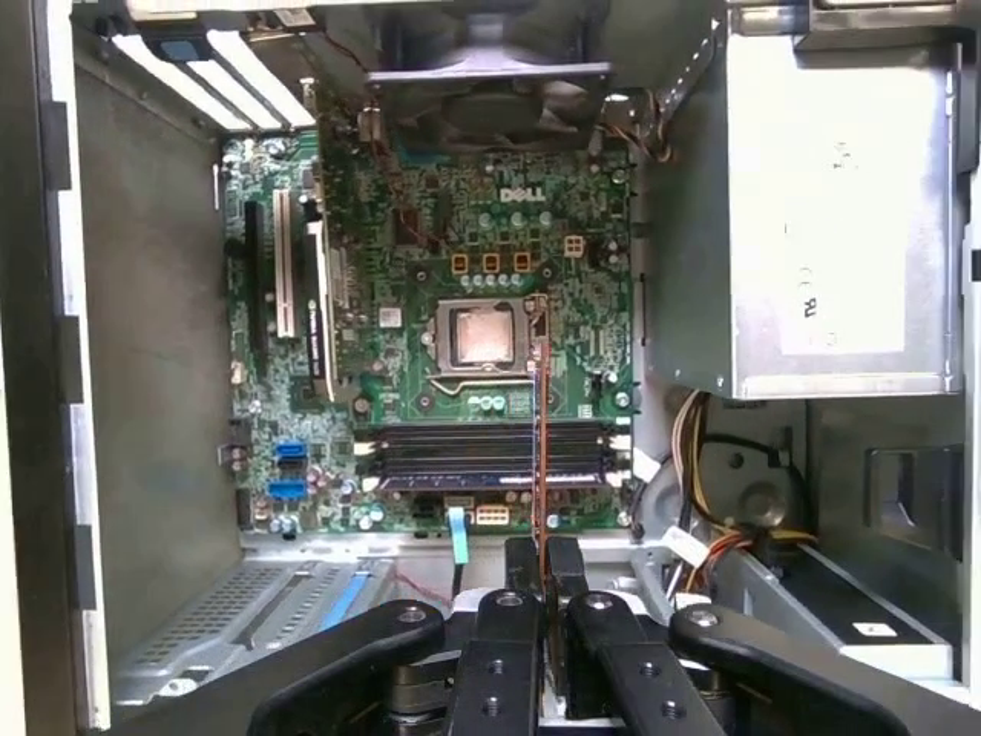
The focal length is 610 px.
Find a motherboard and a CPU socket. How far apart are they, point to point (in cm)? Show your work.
Motherboard: pixel (396, 279), depth ≈ 36.5 cm
CPU socket: pixel (482, 333), depth ≈ 35.8 cm
Offset in the image plane ≈ 6.1 cm
Depth offset = 36.5 - 35.8 = 0.7 cm
Distance = sqrt(offset in the image plane^2 + depth offset^2) = sqrt(6.1^2 + 0.7^2) = 6.1 cm
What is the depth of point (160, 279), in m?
0.306
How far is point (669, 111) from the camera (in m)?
0.285
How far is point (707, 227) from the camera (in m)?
0.242
